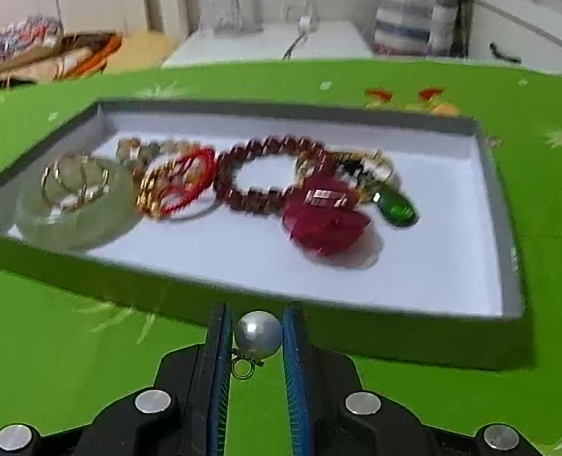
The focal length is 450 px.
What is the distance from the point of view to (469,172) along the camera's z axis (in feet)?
0.903

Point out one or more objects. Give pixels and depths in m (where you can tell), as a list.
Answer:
- dark red bead bracelet [267,178]
- red cord bracelet [180,183]
- pale jade bangle [73,212]
- grey tray [180,287]: 0.176 m
- green pendant [396,212]: 0.234 m

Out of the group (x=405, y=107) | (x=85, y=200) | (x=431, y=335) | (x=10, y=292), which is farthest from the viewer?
(x=405, y=107)

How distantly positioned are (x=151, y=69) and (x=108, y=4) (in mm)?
1045

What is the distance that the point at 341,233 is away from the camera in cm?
20.8

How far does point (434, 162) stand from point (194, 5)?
1.289m

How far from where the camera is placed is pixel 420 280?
205 millimetres

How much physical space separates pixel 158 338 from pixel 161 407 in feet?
0.400

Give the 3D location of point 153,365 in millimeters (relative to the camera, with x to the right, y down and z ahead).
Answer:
(-53, 58, 176)

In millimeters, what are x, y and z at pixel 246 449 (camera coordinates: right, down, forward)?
(-11, 79, 147)

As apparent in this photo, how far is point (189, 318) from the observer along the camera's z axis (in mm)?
191

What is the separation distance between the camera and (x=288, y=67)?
46.3 centimetres

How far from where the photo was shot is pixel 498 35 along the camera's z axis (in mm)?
712

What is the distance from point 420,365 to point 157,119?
10.45 inches

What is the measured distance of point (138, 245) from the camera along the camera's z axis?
0.235 m

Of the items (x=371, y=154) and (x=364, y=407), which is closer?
(x=364, y=407)

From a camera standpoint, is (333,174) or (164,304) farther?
(333,174)

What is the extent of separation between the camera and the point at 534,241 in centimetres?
22.3
